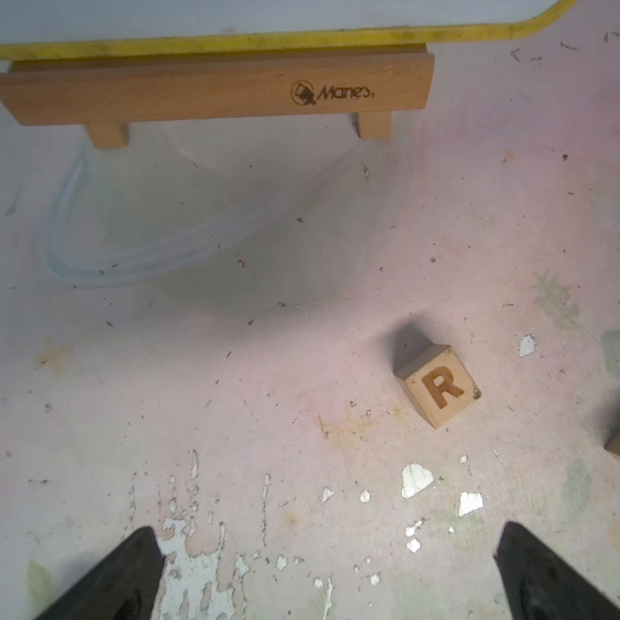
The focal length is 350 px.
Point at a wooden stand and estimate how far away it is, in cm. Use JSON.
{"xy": [213, 91], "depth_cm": 15.4}
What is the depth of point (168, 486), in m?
0.21
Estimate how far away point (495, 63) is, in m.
0.20
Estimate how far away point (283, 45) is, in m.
0.15
